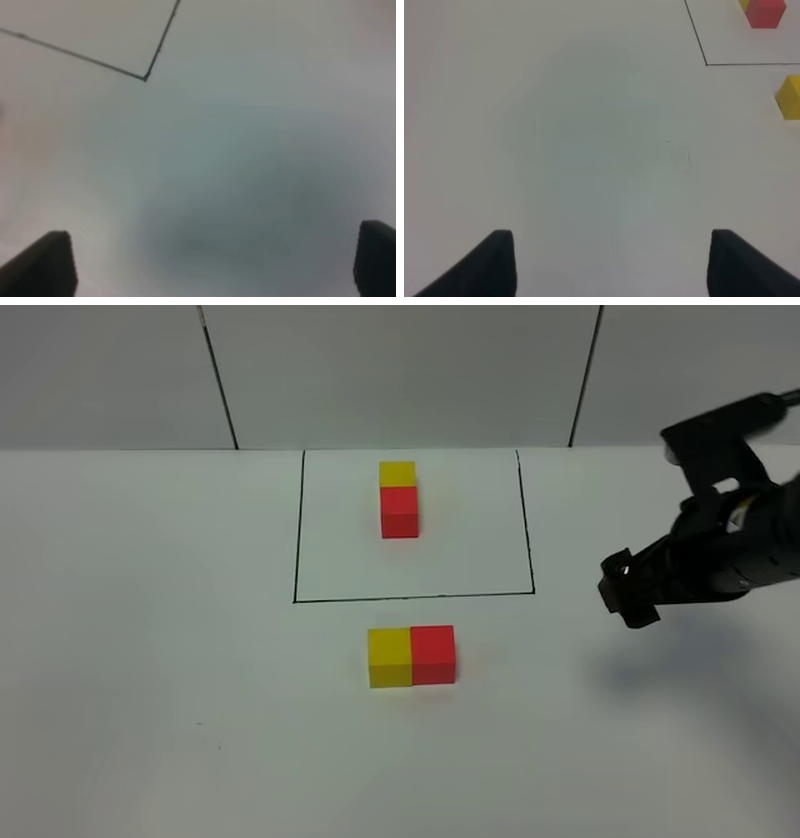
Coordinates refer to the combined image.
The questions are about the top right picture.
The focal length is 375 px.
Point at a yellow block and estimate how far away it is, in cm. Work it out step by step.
Location: (789, 97)
Endpoints: (787, 75), (787, 119)
Size in pixels = 119 − 75 = 44 px
Actual size ≈ 5.3 cm
Distance = focal length × actual size / size in pixels = 375 × 5.3 / 44 = 45.2 cm
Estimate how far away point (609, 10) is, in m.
0.574
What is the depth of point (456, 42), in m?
0.520
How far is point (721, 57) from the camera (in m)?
0.521
